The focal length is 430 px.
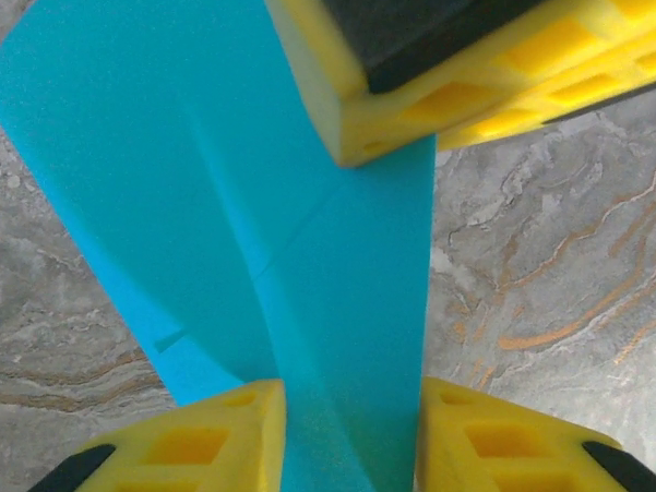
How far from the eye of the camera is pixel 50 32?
0.405 ft

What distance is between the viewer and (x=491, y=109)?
0.201 feet

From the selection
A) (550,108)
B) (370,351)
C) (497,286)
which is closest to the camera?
(550,108)

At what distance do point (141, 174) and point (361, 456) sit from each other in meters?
0.089

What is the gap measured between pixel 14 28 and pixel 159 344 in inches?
4.06

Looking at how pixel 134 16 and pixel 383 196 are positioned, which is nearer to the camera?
pixel 383 196

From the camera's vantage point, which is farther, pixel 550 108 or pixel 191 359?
pixel 191 359

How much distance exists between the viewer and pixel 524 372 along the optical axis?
10.8cm

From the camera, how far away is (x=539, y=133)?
123 millimetres

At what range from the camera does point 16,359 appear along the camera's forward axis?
115mm

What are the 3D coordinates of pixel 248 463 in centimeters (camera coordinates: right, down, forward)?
(-1.2, 3.1, 6.2)

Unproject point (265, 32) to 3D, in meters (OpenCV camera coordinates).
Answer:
(-0.015, -0.052, 0.104)

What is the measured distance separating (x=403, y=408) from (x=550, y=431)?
3.0 centimetres

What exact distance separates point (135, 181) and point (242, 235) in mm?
35

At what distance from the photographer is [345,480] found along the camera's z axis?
9.3 cm

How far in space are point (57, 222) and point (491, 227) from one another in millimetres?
123

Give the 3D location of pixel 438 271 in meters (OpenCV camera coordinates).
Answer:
(0.030, 0.007, 0.115)

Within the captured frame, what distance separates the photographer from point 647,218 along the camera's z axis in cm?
11.5

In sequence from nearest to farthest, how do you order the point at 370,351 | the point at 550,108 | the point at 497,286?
the point at 550,108 → the point at 370,351 → the point at 497,286

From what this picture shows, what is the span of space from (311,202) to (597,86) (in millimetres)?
59

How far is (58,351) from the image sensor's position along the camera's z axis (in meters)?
0.115

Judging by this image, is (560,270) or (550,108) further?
(560,270)

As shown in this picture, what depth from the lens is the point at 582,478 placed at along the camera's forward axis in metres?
0.054
